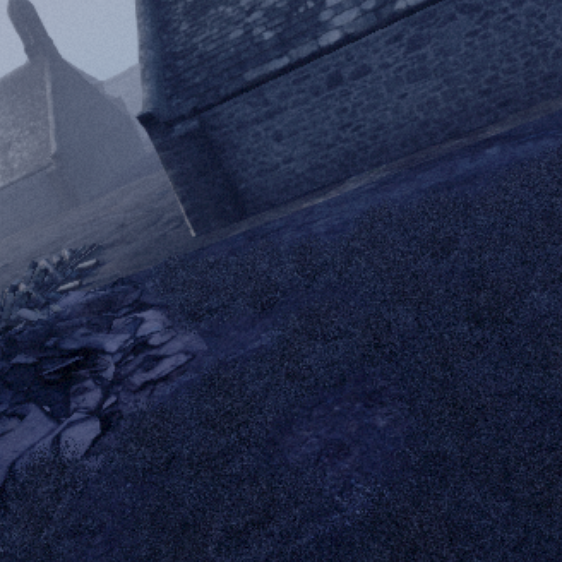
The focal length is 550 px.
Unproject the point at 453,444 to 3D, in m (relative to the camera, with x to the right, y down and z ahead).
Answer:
(1.20, 1.20, 4.34)

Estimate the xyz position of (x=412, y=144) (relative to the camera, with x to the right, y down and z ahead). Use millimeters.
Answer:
(2764, -3042, 12990)

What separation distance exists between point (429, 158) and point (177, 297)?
625 cm

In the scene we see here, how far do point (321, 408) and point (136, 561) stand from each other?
92.6 inches

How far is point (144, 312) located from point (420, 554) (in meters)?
7.24

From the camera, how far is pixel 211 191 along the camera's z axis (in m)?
13.2

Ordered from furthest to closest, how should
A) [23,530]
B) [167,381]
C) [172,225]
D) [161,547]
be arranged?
[172,225], [167,381], [23,530], [161,547]

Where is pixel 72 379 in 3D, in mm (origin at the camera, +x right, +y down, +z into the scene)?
(-3339, 1574, 8283)

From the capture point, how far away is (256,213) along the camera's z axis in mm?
13581

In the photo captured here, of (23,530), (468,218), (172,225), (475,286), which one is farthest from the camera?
(172,225)

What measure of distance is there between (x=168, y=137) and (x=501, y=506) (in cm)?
1092

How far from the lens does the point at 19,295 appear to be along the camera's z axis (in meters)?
13.1

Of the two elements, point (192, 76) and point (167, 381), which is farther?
point (192, 76)

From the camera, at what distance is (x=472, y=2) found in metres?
11.8

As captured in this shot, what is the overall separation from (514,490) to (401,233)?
5.04m

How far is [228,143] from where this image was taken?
13.1 metres

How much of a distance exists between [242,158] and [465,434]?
9.99m

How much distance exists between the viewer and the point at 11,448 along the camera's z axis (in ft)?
22.2

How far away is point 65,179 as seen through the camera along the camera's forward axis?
29.8 metres

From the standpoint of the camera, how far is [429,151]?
1256 centimetres

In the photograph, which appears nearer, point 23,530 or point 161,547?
point 161,547

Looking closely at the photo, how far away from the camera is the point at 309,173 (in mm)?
13332

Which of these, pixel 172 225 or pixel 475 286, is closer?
pixel 475 286
